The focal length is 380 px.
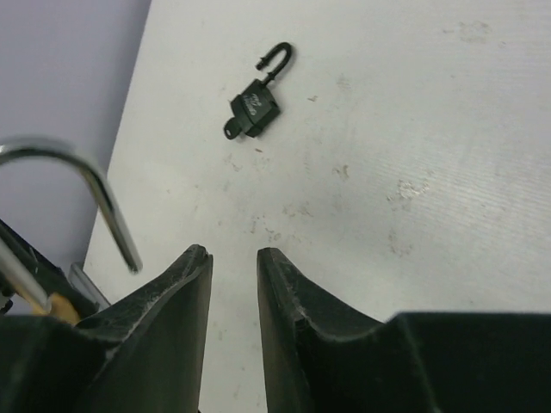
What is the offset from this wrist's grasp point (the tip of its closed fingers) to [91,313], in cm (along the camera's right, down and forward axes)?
(-6.7, 3.1, 1.5)

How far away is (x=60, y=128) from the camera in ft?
2.23

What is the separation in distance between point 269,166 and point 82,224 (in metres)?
0.52

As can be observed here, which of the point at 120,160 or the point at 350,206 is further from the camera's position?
the point at 120,160

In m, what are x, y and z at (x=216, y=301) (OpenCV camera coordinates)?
(-0.078, 0.125, 0.487)

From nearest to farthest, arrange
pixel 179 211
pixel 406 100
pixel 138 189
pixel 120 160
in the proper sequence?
1. pixel 406 100
2. pixel 179 211
3. pixel 138 189
4. pixel 120 160

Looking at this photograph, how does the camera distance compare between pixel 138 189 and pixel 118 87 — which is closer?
pixel 138 189

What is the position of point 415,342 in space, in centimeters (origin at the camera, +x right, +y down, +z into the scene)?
(1.2, 1.2, 3.4)

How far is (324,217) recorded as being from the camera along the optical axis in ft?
1.31

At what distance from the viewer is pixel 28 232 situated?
0.70 meters

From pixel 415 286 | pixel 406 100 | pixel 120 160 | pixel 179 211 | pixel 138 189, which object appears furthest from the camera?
pixel 120 160

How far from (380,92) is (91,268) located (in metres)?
0.64

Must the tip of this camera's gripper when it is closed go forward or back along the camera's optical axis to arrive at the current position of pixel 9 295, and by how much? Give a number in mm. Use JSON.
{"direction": "forward", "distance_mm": 63}

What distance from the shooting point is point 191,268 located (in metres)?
0.11

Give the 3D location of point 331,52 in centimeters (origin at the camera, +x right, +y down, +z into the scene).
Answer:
(6.0, -16.9, 41.7)

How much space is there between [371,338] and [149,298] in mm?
63

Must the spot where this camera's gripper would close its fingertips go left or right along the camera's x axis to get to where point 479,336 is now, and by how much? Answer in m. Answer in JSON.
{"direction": "right", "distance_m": 0.035}

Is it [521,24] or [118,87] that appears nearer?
[521,24]

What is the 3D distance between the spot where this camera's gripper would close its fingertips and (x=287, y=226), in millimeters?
281

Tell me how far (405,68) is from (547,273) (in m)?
0.21

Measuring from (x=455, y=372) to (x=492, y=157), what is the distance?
0.32 m

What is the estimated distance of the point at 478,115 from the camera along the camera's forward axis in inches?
12.49

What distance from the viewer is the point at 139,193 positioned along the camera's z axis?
2.109 feet

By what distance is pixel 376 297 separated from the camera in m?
0.35

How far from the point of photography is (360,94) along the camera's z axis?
0.39m

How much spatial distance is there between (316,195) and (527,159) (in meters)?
0.18

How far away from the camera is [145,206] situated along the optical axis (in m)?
0.63
